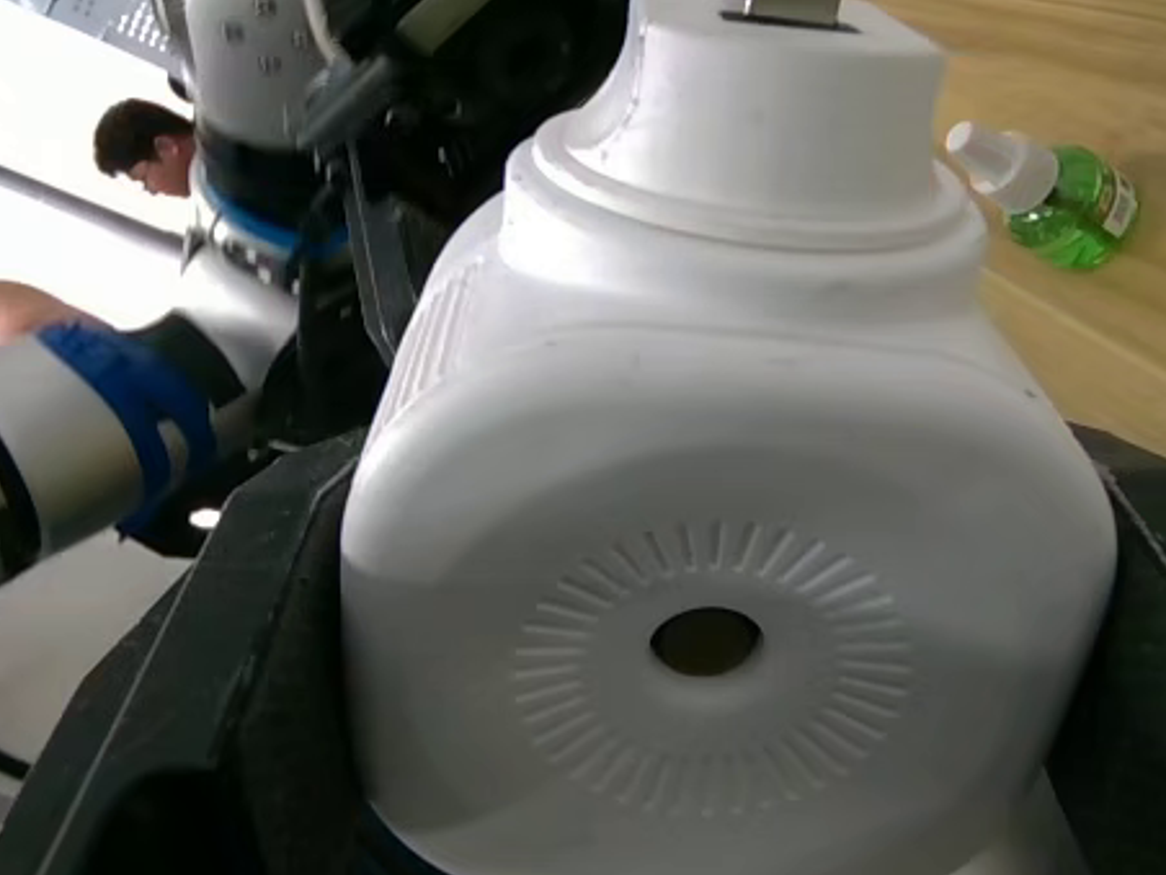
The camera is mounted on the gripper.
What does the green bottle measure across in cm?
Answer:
4.0
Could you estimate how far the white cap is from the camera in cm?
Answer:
40.6
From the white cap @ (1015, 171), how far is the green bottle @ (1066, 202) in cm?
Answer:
3.2
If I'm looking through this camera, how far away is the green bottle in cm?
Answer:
41.9
